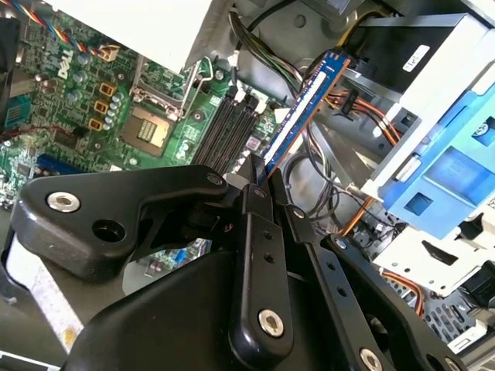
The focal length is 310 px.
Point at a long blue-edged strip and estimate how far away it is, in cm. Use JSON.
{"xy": [334, 63], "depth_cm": 13.4}
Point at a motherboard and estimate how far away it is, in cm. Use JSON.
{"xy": [116, 112], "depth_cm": 28.6}
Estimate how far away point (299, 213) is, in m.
0.126
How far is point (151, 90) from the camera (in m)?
0.275
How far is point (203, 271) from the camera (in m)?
0.077
